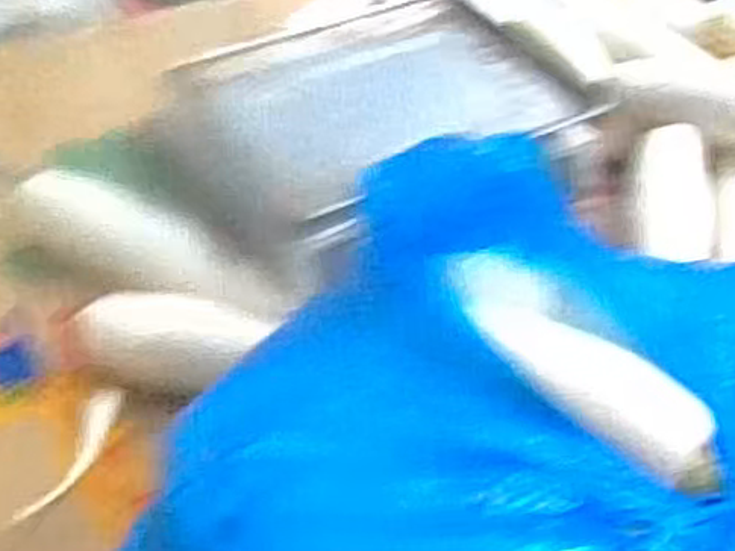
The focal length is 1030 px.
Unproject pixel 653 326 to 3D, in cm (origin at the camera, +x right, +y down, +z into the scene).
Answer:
(15.2, 2.7, 54.4)

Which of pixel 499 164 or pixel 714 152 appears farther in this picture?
pixel 714 152

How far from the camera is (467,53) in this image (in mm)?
994

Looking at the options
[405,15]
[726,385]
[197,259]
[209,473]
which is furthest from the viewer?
[405,15]

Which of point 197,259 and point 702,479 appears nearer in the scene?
point 702,479

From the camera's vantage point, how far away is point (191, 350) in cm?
78.6

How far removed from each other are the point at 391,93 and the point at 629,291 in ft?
1.494

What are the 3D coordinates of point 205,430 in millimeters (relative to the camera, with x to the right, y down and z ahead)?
(-76, 73, 489)

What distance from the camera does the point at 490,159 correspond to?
587mm

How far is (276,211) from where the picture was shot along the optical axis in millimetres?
890

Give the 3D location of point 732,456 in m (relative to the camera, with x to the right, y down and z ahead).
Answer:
(0.164, 0.082, 0.460)

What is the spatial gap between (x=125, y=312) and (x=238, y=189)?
0.178 meters

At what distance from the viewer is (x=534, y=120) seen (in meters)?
0.941

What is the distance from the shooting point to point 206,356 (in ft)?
2.573

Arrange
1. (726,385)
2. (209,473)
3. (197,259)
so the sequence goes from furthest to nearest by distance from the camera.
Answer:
(197,259), (726,385), (209,473)

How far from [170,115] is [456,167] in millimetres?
447

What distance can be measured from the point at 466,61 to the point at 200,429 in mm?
595

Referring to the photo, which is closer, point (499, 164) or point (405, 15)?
point (499, 164)

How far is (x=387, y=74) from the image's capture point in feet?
3.214

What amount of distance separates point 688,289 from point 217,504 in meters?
0.288

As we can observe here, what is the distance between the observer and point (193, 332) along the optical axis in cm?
79.4

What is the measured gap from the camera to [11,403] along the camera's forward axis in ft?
2.596

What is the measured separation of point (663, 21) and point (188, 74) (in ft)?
1.786
